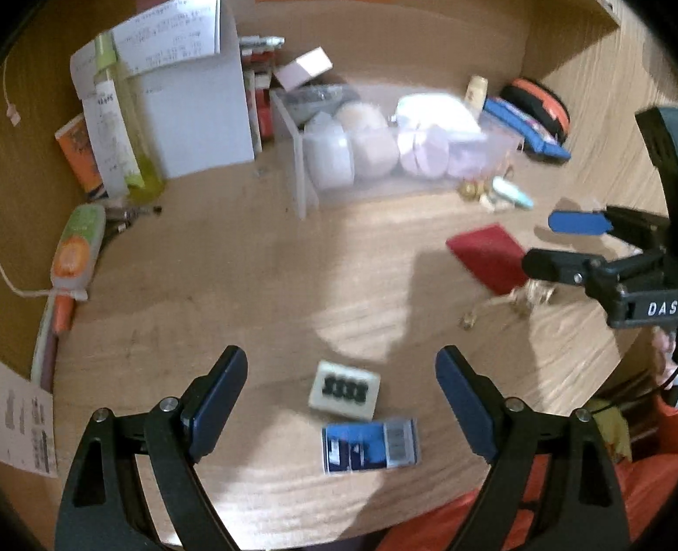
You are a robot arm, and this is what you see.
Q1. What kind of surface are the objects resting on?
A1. A light wood-grain tabletop

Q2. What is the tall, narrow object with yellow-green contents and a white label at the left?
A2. It is a bottle holding a yellow-green liquid.

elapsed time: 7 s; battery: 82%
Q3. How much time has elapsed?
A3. 7 s

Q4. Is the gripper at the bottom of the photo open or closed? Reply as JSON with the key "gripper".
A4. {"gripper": "open"}

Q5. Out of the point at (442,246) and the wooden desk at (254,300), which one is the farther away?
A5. The point at (442,246)

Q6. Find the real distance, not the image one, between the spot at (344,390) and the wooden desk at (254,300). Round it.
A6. 9 cm

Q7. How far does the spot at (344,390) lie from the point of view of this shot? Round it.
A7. 13 cm

